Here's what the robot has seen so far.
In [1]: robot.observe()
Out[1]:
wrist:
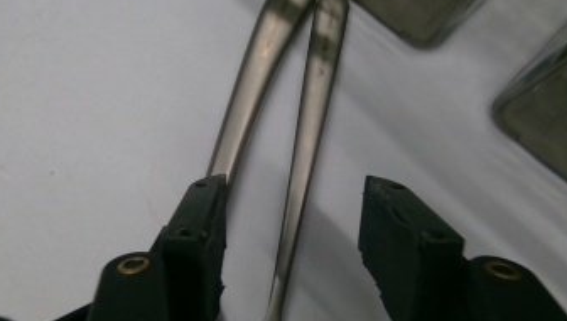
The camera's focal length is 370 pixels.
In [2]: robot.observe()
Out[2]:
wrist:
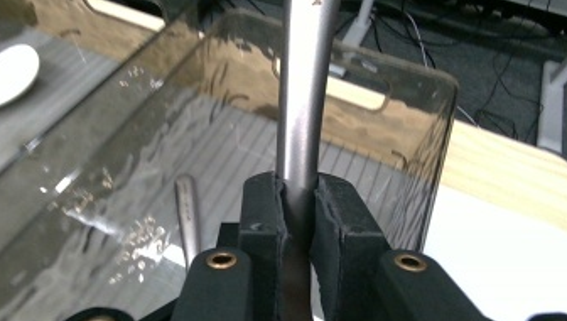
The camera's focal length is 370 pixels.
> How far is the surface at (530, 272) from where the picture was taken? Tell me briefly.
Roughly 23.4 centimetres.
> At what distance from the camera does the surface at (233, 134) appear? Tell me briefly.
About 27.9 centimetres.
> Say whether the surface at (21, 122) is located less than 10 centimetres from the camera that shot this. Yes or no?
no
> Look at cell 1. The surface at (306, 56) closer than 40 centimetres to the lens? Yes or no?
yes
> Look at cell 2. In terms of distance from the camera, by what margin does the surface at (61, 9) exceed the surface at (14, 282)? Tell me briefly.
My estimate is 16.3 centimetres.
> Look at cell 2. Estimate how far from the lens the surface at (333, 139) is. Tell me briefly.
Roughly 28.3 centimetres.
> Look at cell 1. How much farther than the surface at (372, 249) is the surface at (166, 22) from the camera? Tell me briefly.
That's about 6.0 centimetres.
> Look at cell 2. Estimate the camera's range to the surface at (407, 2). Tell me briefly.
Roughly 173.1 centimetres from the viewpoint.
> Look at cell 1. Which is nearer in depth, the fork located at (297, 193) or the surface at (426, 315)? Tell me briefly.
The surface at (426, 315) is closer to the camera.
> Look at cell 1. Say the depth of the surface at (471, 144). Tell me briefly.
It's about 13.9 centimetres away.
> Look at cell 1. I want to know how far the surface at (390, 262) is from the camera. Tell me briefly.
8.4 centimetres or so.
